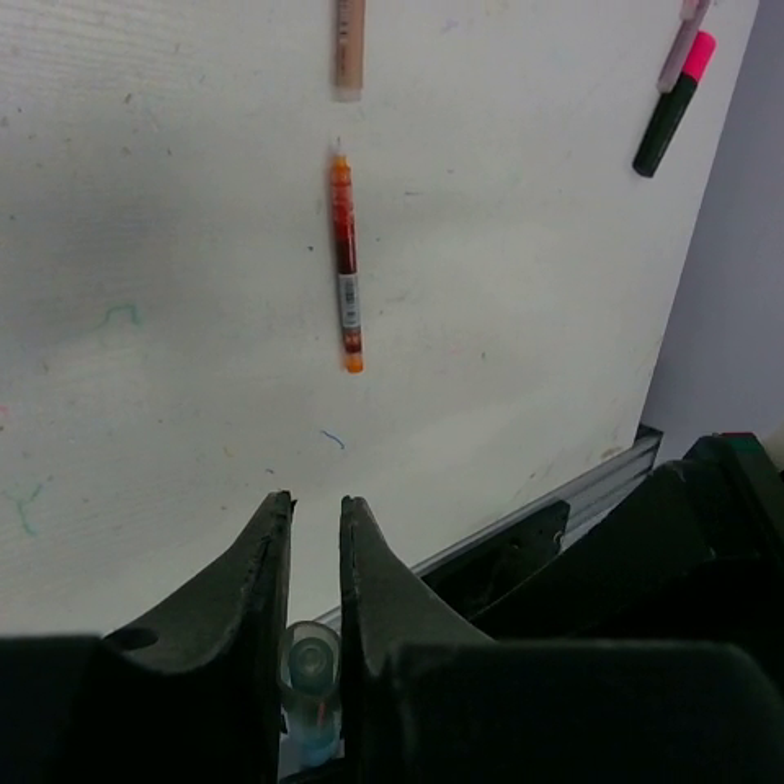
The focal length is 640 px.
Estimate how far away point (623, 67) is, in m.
0.435
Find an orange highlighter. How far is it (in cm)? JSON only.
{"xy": [340, 167], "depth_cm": 30.1}
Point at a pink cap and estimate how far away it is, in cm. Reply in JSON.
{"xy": [703, 48], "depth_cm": 47.0}
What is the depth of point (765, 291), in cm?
62.0
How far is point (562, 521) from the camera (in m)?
0.615
